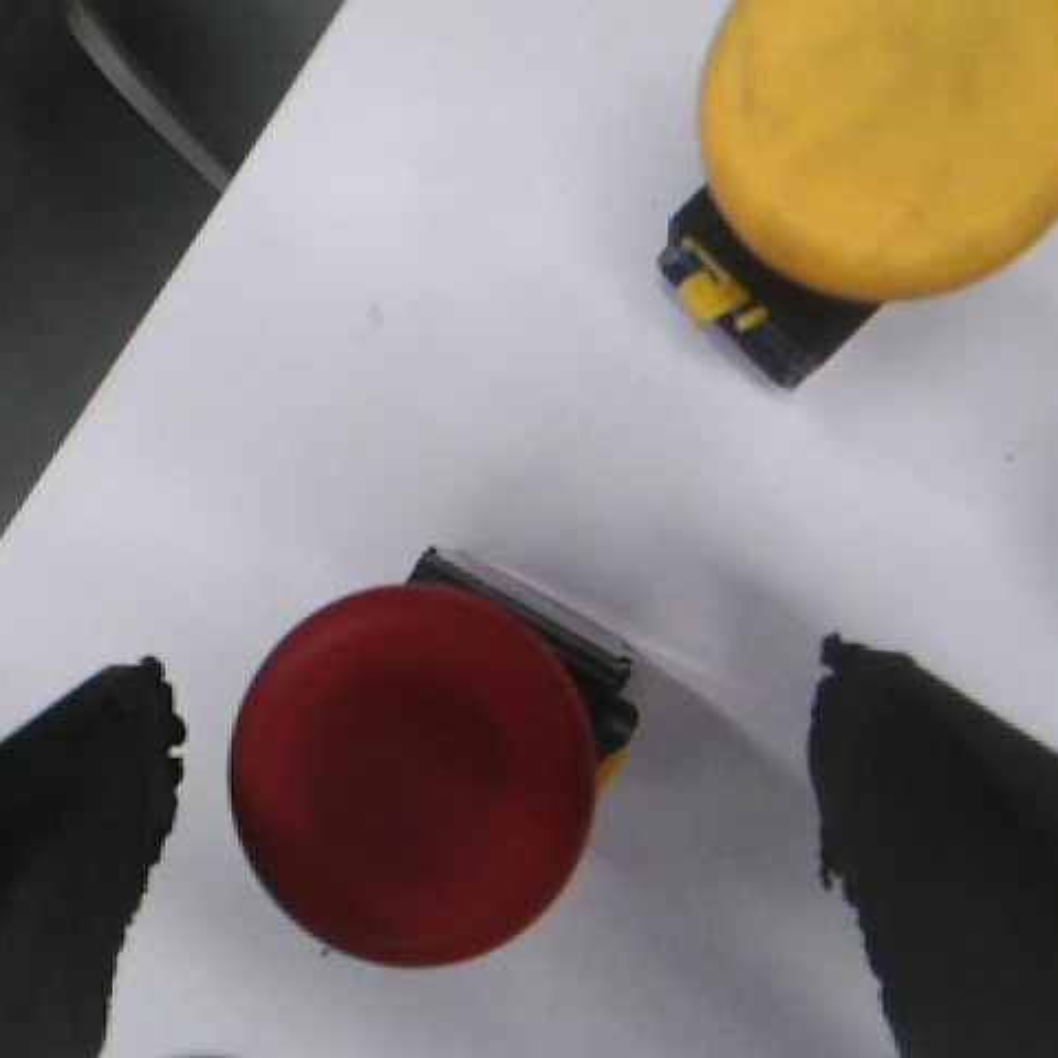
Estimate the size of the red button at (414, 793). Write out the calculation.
Actual size: about 3.8 cm
Edge pixels: (414, 585), (414, 964)
Size in pixels = 964 - 585 = 379 px
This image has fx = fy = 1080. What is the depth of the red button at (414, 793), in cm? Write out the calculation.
Depth = focal length * actual size / size in pixels = 1080 * 3.8 / 379 = 10.8 cm
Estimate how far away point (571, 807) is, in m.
0.109
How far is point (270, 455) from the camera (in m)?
0.191
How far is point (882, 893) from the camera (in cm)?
10.5
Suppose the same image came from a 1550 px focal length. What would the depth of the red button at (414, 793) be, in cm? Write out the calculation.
Depth = focal length * actual size / size in pixels = 1550 * 3.8 / 379 = 15.5 cm
